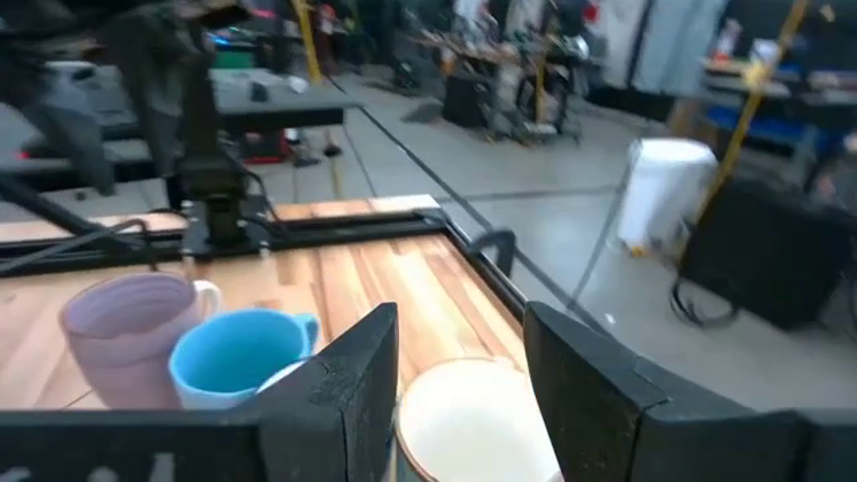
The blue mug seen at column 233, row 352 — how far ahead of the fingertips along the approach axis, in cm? 19.1 cm
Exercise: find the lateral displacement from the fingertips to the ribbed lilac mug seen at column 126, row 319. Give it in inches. left by 10.1 in
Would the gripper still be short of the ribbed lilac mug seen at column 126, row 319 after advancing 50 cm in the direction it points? no
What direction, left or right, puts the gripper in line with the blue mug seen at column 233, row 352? left
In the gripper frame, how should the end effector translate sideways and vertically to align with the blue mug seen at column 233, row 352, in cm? left by 16.1 cm, down by 14.4 cm
